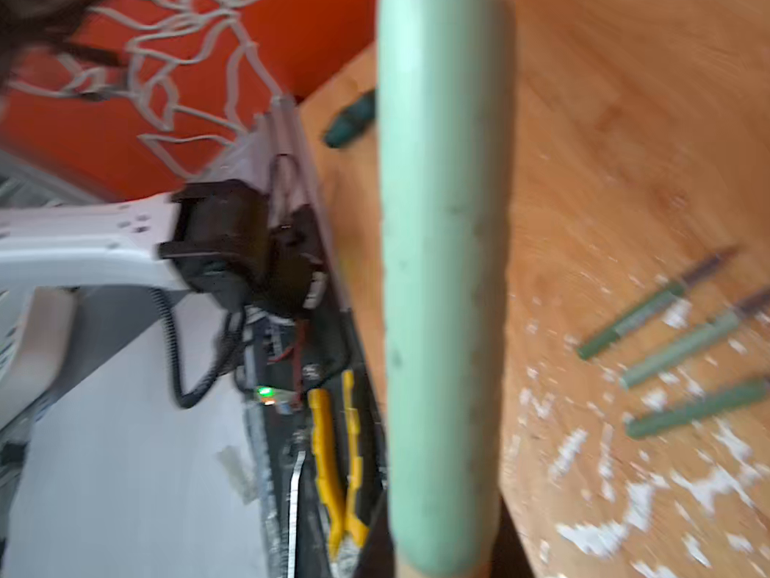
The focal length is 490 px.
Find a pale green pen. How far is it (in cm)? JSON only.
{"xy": [444, 38], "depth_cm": 4.2}
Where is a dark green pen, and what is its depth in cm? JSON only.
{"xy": [709, 265], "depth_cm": 32.8}
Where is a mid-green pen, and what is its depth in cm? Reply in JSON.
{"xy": [743, 393], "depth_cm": 28.9}
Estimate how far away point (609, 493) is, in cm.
30.2
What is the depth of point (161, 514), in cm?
47.7
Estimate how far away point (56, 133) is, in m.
0.65
